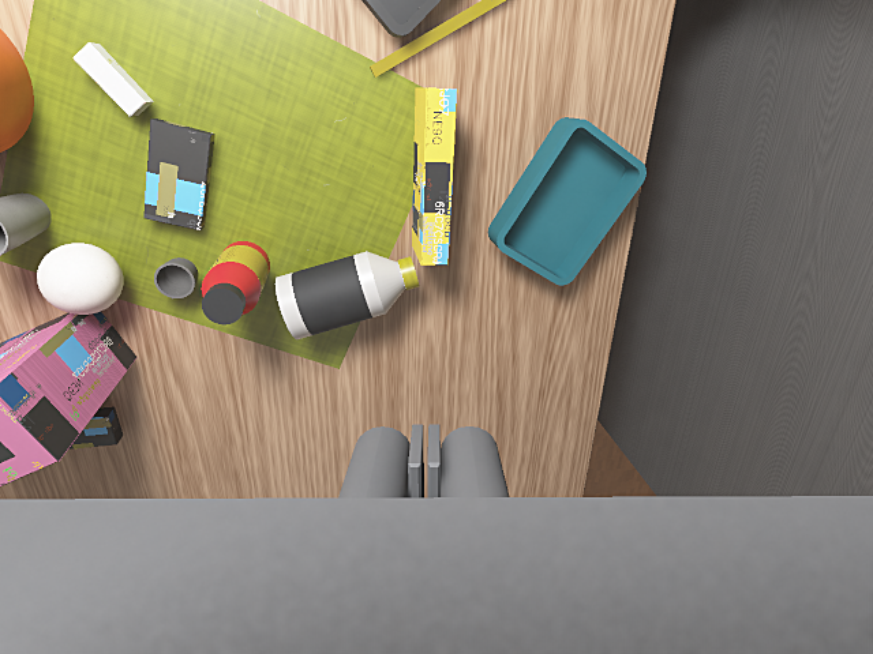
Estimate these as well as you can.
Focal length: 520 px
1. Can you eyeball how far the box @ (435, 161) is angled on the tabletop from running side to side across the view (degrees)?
88
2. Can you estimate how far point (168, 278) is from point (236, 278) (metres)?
0.12
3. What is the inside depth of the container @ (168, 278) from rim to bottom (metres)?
0.02
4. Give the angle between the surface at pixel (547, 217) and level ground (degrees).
0
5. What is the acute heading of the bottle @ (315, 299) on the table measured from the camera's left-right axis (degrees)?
14
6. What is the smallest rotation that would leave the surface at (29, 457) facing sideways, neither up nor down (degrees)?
90
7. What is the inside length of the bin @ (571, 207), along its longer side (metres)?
0.12
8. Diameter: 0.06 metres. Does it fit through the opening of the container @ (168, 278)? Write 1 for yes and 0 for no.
0
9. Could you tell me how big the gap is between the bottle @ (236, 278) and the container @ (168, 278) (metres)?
0.02
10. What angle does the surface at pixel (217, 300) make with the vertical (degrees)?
90
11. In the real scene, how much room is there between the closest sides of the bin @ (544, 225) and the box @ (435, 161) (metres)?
0.05
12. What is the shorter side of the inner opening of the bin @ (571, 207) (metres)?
0.08
